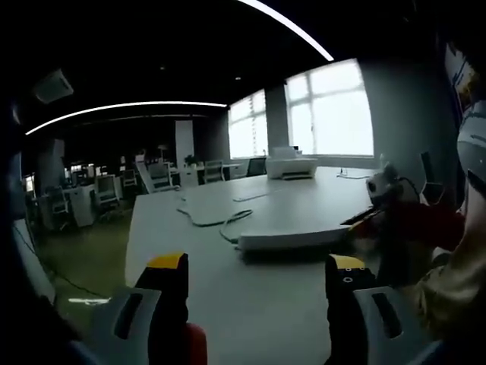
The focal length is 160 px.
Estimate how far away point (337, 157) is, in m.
2.601
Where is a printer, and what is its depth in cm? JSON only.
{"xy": [285, 163], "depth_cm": 127.1}
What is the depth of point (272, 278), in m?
0.222
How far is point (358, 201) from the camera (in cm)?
55.6
